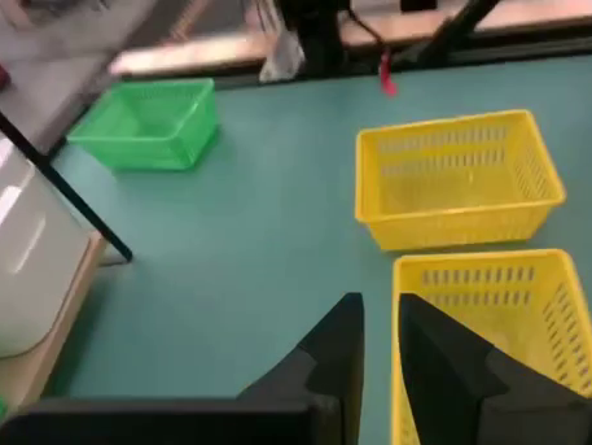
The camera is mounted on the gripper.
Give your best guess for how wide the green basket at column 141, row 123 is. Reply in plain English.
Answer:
Probably around 0.163 meters.
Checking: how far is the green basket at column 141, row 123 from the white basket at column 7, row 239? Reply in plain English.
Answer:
0.311 meters or so.
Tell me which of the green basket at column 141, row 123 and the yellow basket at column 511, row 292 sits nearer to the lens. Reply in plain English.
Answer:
The yellow basket is nearer.
